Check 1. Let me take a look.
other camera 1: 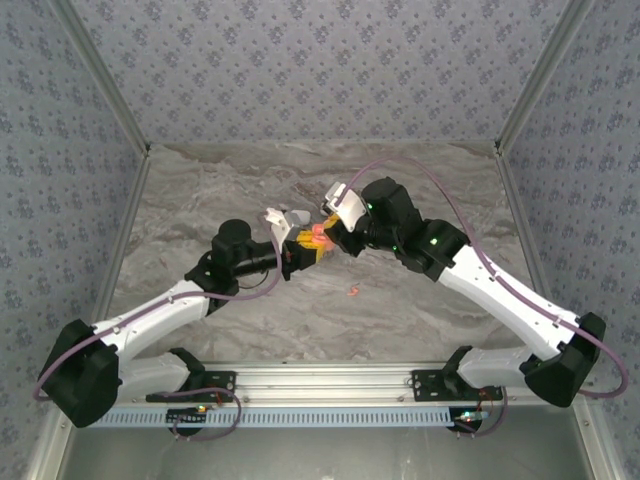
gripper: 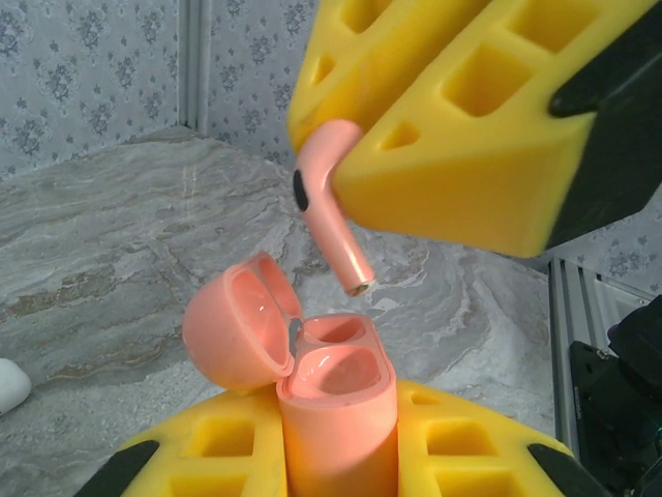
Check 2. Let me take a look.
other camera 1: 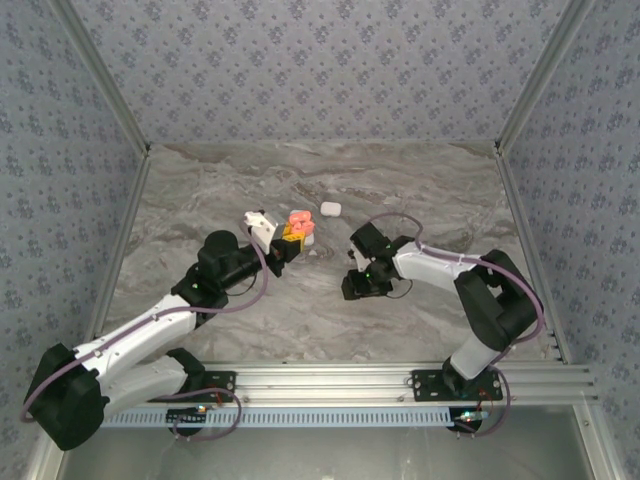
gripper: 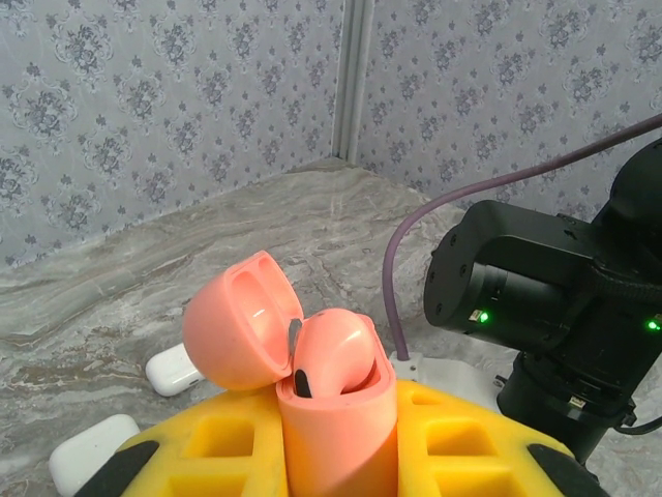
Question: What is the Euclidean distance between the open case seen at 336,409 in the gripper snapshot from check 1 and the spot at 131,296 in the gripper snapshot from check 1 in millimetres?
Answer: Roughly 407mm.

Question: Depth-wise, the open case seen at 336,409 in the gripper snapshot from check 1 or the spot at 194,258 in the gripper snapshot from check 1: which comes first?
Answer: The open case seen at 336,409 in the gripper snapshot from check 1, it seems.

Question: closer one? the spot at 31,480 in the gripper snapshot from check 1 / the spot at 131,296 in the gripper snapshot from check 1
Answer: The spot at 31,480 in the gripper snapshot from check 1 is nearer the lens.

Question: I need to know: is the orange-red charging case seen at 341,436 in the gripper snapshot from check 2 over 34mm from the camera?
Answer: Yes

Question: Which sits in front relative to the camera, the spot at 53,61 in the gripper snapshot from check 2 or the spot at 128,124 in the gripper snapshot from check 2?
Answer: The spot at 53,61 in the gripper snapshot from check 2, by the look of it.

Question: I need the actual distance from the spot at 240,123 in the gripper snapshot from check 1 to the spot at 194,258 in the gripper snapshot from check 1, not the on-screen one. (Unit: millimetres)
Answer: It's about 430mm.

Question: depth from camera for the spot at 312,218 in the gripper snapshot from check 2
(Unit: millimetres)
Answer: The depth is 645mm.

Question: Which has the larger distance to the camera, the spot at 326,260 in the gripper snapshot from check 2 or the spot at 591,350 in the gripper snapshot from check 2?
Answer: The spot at 326,260 in the gripper snapshot from check 2, I'd say.

